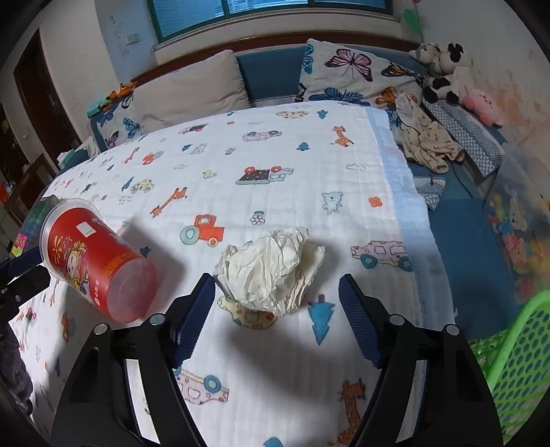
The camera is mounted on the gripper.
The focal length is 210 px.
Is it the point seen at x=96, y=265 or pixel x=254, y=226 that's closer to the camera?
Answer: the point seen at x=96, y=265
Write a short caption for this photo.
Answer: A black gripper reaches toward a crumpled white wad on a table covered with a patterned cloth.
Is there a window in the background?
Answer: Yes, at the top.
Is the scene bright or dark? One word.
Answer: Bright
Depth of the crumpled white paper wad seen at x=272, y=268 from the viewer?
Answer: 0.100 metres
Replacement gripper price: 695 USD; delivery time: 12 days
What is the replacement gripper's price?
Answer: The replacement gripper costs 695 USD.
